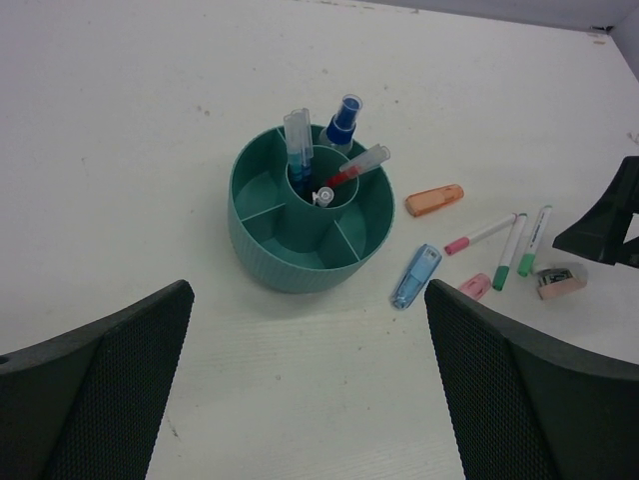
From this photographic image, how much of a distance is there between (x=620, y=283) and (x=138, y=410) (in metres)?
0.602

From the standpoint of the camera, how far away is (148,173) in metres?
0.411

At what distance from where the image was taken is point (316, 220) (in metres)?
0.331

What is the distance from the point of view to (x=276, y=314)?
0.384m

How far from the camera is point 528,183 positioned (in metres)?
0.547

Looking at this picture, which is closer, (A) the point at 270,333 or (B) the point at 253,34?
(A) the point at 270,333

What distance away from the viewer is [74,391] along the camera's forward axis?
0.263 feet

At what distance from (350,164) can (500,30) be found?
569 millimetres

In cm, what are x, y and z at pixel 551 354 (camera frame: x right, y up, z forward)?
(4.6, -2.3, 7.9)

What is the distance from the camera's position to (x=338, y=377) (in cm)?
37.5

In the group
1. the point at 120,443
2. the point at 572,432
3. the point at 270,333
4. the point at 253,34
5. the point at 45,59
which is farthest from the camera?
the point at 253,34

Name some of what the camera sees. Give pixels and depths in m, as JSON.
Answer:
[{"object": "blue-capped bottle", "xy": [341, 119], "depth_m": 0.316}, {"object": "teal organizer", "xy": [262, 262], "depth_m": 0.329}]

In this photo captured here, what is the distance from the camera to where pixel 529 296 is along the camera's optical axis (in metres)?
0.469

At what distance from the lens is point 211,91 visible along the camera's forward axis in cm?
47.5

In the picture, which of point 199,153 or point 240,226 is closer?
point 240,226

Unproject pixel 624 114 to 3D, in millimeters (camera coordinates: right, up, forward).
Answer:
(525, 225, 676)

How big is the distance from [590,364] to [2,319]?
0.412m

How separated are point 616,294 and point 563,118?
0.975 ft
